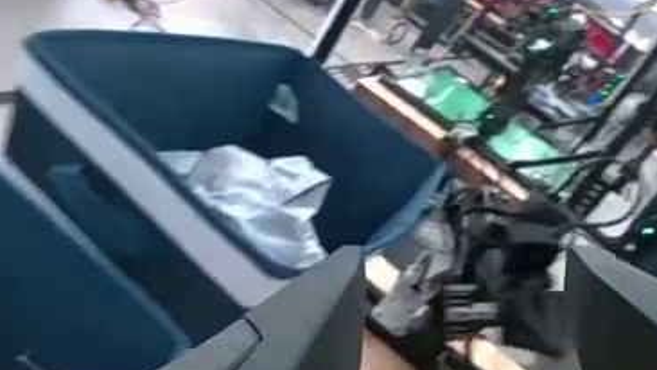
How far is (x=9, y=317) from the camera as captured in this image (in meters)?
0.325

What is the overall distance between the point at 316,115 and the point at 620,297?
708 mm

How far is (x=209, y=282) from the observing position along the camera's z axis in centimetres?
41.1

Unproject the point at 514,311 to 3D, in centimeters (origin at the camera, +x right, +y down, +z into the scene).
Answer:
(18.9, 12.9, 57.1)

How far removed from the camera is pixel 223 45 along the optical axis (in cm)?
65.9

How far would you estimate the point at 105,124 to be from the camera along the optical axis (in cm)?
43.5

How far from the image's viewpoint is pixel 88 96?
1.451 ft

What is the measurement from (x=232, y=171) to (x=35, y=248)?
1.068 feet

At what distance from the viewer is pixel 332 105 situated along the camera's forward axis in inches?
30.14

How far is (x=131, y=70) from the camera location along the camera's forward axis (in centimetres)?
56.2

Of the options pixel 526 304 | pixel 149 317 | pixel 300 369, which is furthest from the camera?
pixel 526 304

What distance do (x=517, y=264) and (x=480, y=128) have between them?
1425mm

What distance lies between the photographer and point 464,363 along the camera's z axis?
81.9cm

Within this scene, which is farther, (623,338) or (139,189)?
(139,189)

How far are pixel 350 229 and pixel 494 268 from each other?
0.698 feet

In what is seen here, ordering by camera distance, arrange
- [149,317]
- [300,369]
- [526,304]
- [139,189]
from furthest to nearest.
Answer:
1. [526,304]
2. [139,189]
3. [149,317]
4. [300,369]

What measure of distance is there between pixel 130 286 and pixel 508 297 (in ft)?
1.300

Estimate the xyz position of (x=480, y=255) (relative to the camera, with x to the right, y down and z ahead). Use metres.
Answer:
(0.174, 0.081, 0.649)

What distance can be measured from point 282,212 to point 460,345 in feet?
1.388

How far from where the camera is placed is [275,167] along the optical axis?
2.194 feet

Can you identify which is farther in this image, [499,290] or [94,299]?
[499,290]

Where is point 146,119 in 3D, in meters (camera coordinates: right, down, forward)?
(-0.175, -0.065, 0.601)

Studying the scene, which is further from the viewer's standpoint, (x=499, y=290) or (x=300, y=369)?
(x=499, y=290)
